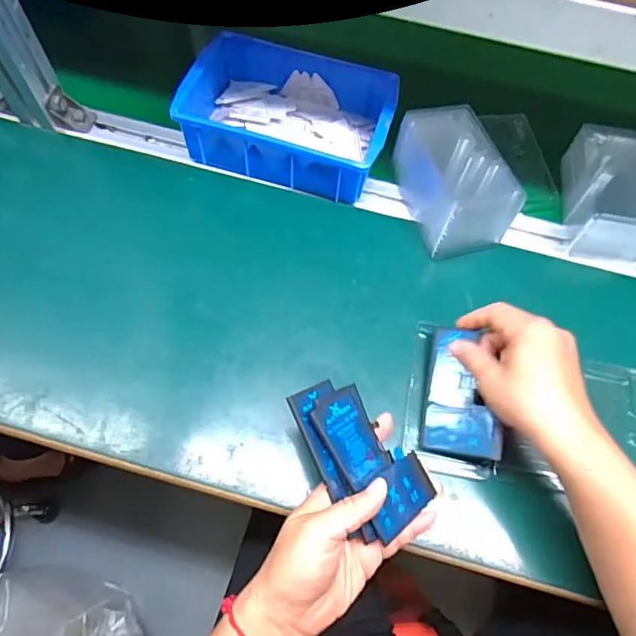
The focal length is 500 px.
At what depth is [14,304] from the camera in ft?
1.45

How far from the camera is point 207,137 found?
484 millimetres

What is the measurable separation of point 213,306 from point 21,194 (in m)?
0.23

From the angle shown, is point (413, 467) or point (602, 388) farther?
point (602, 388)

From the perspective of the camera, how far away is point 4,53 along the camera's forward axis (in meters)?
0.44

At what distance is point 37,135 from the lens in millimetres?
532

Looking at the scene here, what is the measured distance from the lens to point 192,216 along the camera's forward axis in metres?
0.49

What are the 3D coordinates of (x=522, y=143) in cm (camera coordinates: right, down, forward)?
(22.5, -19.2, 54.9)

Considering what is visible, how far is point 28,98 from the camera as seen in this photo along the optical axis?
0.48 m

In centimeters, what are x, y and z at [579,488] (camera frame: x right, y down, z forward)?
(17.1, 11.1, 32.7)

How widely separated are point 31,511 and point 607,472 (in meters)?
1.03

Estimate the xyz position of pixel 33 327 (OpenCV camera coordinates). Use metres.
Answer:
(-0.248, 0.008, 0.435)

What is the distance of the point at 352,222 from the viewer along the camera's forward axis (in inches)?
19.73

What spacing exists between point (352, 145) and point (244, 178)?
0.380 feet

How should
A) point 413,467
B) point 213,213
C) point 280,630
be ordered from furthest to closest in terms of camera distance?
point 213,213 > point 413,467 > point 280,630

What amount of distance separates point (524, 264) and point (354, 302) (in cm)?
17.5

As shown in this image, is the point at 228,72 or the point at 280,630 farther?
the point at 228,72

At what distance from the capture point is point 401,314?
45.7 centimetres

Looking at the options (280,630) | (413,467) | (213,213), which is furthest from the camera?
(213,213)

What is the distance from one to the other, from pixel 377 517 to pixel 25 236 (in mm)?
401

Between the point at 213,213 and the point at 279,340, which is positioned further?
the point at 213,213

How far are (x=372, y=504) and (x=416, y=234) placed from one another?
273mm

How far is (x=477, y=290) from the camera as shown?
468 millimetres
